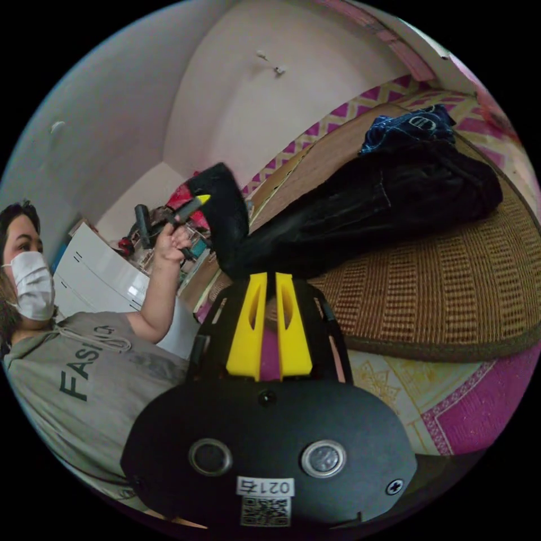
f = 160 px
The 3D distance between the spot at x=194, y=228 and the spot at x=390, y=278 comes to 381 cm.
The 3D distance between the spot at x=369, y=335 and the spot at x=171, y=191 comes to 466 cm.
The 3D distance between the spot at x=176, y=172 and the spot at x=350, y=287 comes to 491 cm.
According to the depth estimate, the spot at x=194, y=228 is 335 cm from the camera.
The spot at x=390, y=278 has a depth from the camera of 27 cm.
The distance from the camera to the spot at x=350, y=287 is 34 cm.
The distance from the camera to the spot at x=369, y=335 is 25 cm.
